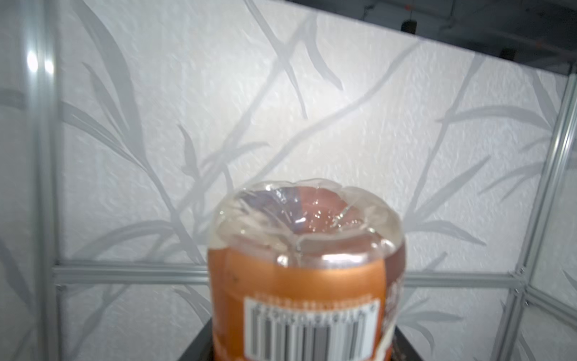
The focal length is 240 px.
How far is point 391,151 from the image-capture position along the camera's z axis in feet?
1.915

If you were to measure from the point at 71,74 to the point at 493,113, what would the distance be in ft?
3.095

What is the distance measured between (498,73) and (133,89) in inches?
33.06

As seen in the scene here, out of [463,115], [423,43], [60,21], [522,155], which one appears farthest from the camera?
[522,155]

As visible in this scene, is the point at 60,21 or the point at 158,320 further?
the point at 158,320

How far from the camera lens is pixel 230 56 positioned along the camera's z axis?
0.496m

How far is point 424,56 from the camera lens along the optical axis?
0.551m

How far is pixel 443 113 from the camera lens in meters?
0.585

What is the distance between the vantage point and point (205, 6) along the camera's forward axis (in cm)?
47.3

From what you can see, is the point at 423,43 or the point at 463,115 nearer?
the point at 423,43

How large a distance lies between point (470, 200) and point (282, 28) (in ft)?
2.088

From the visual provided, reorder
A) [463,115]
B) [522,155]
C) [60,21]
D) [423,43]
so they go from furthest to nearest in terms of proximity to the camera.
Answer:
[522,155] → [463,115] → [423,43] → [60,21]

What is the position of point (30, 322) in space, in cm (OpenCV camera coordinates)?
(-48.9, 25.4, 47.9)

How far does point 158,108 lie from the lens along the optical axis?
49.3 cm

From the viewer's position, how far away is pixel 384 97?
1.826ft

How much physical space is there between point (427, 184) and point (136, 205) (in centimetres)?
68.9

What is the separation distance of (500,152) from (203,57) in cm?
77.7

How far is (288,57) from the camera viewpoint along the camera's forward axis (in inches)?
20.13

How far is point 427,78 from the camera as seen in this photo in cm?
56.2

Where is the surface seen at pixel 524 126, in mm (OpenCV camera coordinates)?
(645, -136, 626)

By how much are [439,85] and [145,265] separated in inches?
30.67

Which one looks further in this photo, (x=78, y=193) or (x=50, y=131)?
(x=78, y=193)

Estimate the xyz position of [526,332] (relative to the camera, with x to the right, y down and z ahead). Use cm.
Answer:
(71.5, 42.7, 68.2)
